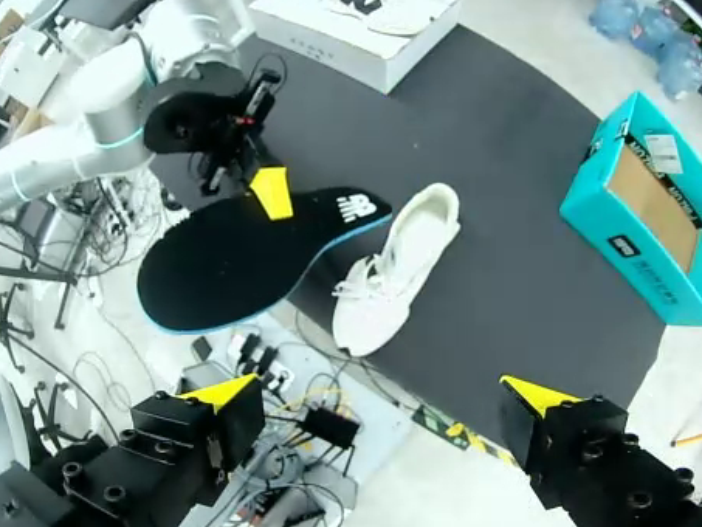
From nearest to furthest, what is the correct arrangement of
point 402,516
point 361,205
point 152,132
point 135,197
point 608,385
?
point 152,132, point 361,205, point 608,385, point 402,516, point 135,197

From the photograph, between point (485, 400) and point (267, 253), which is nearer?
point (267, 253)

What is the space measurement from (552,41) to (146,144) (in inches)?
86.85

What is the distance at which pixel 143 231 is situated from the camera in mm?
1419

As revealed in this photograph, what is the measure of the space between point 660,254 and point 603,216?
0.12 meters

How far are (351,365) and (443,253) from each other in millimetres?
787

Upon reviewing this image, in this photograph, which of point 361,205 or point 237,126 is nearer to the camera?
point 237,126

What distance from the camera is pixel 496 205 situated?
0.53 metres

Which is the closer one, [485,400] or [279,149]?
[485,400]

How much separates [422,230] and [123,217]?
160.1 cm

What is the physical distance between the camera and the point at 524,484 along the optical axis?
3.682ft

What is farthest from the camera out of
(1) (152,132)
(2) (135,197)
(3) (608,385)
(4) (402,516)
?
(2) (135,197)

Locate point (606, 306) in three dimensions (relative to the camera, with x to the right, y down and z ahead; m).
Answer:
(0.488, 0.083, 0.487)

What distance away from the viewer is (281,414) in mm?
1130

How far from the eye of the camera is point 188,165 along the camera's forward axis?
601 mm

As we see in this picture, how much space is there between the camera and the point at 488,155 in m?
0.54

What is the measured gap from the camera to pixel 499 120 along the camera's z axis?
551 millimetres

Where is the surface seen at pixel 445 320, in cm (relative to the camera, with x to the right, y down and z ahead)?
(15.4, 9.3, 51.8)

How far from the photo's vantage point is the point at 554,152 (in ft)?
1.75

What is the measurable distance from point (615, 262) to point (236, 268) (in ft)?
2.09

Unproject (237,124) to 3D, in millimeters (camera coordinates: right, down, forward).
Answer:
(-98, -117, 251)

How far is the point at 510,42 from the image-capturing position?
55.29 inches

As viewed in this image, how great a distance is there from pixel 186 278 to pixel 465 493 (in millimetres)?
1531
